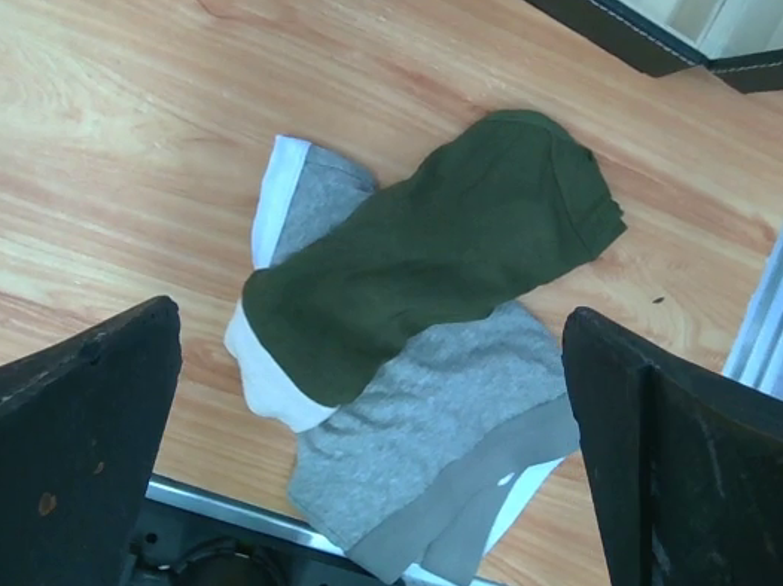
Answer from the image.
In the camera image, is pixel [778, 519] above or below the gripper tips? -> Pixel [778, 519] appears below the gripper tips in the camera image.
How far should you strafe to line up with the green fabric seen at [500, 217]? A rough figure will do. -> To be in line with the green fabric, the fingertips should slide 6 cm to the right.
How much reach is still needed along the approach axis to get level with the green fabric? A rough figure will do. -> Along the tool axis, the green fabric sits beyond the tool tip by 14 cm.
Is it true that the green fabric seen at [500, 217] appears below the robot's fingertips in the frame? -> No.
